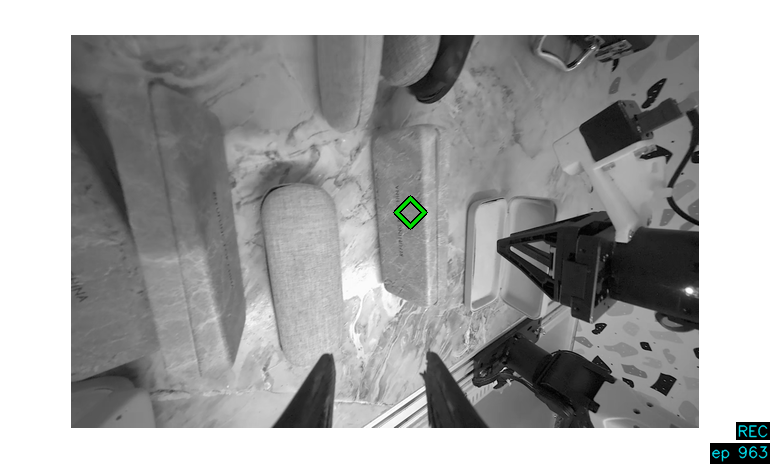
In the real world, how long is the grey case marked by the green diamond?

0.158 m

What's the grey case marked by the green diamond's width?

0.073 m

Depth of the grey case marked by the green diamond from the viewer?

0.206 m

